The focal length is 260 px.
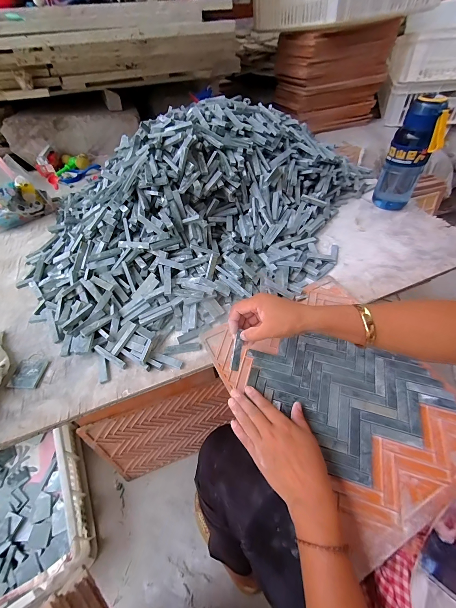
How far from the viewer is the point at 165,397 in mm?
570

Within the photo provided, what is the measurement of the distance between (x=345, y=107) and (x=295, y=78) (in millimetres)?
227

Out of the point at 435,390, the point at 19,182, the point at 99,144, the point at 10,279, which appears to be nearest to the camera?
the point at 435,390

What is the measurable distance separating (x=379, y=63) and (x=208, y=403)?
1.30 m

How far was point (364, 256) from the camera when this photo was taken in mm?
572

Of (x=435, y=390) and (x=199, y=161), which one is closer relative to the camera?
(x=435, y=390)

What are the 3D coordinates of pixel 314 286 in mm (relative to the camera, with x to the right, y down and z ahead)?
(169, -36, 524)

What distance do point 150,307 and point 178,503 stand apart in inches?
21.42

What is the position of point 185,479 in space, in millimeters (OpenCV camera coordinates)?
(-119, 478, 723)

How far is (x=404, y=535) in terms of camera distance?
30.5 cm

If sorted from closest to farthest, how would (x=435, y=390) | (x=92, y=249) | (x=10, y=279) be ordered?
1. (x=435, y=390)
2. (x=92, y=249)
3. (x=10, y=279)

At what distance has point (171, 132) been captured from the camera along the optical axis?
0.52m

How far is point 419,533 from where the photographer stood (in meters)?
0.30

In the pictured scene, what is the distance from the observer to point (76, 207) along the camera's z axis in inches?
24.50

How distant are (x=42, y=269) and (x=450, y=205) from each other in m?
1.57

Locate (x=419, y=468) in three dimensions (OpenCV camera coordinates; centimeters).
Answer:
(24.3, 21.0, 34.5)

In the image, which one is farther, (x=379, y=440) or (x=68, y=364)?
(x=68, y=364)

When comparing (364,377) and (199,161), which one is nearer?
(364,377)

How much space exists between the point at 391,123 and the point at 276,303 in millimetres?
1186

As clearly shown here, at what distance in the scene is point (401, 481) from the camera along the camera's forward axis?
1.115 feet

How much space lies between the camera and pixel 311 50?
2.816 feet

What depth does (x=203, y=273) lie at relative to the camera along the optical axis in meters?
0.52

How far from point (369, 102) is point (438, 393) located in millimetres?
1146
